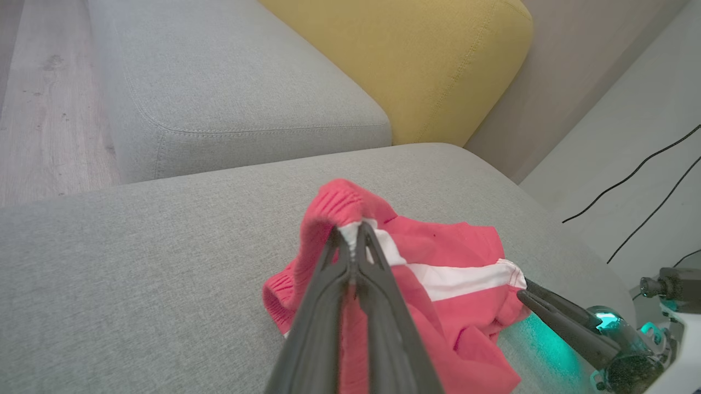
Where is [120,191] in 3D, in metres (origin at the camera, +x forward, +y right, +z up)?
(0.258, -0.229, 0.017)

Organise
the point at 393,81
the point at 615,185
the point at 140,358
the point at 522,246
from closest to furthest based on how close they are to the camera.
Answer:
the point at 140,358 → the point at 522,246 → the point at 393,81 → the point at 615,185

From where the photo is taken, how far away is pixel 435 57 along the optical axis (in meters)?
0.626

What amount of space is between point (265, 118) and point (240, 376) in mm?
446

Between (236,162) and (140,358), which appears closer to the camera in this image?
(140,358)

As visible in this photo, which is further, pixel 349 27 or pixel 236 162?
pixel 349 27

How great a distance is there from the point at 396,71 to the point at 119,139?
1.955 ft

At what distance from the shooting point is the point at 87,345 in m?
0.162

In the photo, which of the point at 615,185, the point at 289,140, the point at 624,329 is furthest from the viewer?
the point at 615,185

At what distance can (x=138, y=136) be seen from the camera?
15.26 inches

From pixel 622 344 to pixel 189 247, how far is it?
0.389 meters

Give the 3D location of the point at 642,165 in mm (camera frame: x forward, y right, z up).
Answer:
(796, 914, 136)

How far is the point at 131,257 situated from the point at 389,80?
67.0 centimetres

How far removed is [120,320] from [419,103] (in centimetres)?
71.3

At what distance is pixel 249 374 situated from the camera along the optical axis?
180mm

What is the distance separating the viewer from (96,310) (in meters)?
0.178

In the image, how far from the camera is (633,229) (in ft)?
2.788

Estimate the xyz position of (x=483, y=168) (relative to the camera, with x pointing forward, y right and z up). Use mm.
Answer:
(608, 301, 93)

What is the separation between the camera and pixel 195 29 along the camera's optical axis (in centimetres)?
64.1

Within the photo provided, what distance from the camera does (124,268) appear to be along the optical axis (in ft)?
0.672

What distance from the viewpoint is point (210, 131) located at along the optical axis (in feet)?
1.444

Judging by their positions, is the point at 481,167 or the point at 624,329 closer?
the point at 624,329

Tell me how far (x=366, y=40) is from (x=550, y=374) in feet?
2.562
